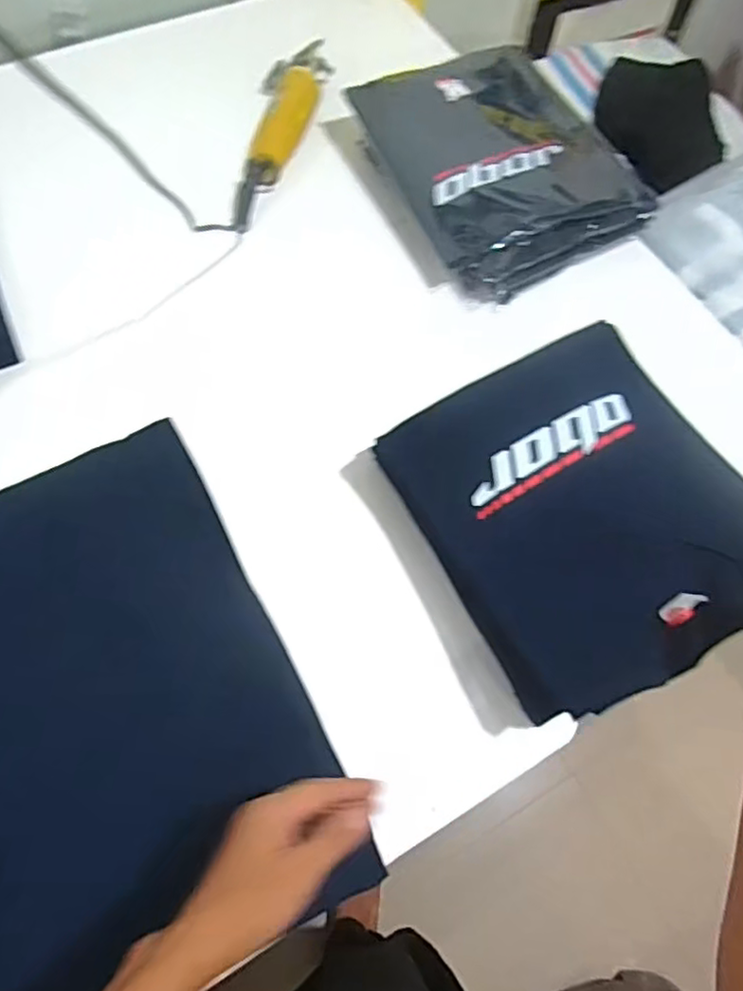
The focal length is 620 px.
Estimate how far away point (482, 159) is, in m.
0.816
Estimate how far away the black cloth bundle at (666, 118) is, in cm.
102.9
